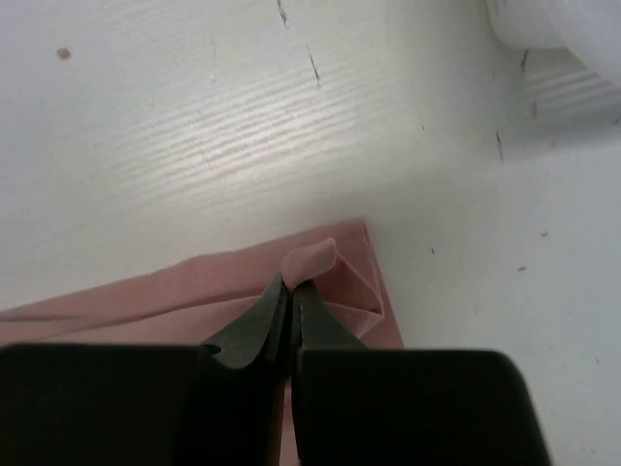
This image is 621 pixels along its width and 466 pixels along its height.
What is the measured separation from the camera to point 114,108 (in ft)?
0.631

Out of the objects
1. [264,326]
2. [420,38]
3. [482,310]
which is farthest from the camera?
[482,310]

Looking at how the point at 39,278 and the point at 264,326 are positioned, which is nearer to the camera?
the point at 264,326

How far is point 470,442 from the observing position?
30mm

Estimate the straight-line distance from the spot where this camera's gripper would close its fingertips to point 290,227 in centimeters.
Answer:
5.9

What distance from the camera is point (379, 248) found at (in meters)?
0.206

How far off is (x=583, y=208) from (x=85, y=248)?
0.270 metres

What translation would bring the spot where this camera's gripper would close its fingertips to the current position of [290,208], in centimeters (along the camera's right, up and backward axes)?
(-0.4, 3.3, -5.2)

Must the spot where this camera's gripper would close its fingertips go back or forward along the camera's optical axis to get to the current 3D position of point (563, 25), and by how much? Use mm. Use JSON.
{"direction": "back", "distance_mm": 55}

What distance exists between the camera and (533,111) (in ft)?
0.637

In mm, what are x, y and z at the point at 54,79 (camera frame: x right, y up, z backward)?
(-129, 81, -189)

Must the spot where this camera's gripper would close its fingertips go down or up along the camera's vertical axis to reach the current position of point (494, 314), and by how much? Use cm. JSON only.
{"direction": "down", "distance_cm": 2.6}

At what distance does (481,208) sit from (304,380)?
0.195m

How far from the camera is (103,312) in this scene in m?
0.209

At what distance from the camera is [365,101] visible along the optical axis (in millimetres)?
193

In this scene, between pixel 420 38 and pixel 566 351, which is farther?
pixel 566 351

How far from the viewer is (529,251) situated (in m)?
0.206

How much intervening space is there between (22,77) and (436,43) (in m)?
0.208

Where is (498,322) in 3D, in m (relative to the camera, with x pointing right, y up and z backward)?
(0.106, -0.047, -0.213)

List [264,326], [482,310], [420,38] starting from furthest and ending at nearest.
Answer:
[482,310]
[420,38]
[264,326]

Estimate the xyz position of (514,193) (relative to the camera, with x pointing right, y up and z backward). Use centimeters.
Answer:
(10.9, 2.4, -20.1)

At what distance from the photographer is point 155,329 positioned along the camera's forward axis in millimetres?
207

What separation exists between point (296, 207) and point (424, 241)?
71mm

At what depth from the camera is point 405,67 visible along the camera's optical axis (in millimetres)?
190

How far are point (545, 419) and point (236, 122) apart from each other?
246 mm

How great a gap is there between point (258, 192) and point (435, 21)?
0.403ft

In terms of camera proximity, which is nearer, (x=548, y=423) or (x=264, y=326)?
(x=264, y=326)
